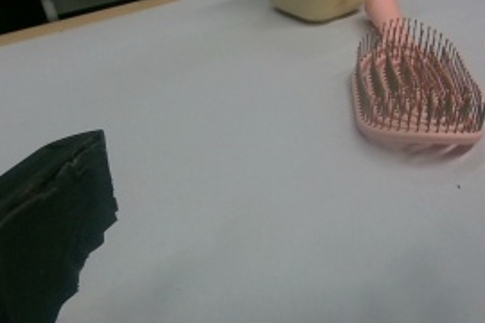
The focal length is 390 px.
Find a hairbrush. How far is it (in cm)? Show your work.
Position in the image: (415, 88)
Opposite edges: (356, 62), (481, 89)
Span in the image = sqrt((481 - 356)**2 + (89 - 62)**2) = 128 px
Actual span ~ 8.4 cm
Depth = focal length * actual span / span in the image = 390 * 8.4 / 128 = 25.6 cm
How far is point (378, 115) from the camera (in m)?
0.235
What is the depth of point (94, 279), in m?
0.166
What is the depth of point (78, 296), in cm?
16.0
